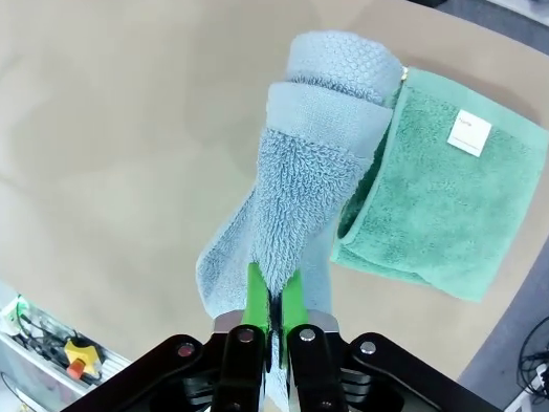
The distance between the lens and the small white tag near column 468, row 132 is 29.0 centimetres.
The depth of the surface at column 15, row 411 exceeds that of the mint green towel near column 452, row 183 by 184.1 centimetres.
The surface at column 422, row 210 is at a depth of 32.3 centimetres.
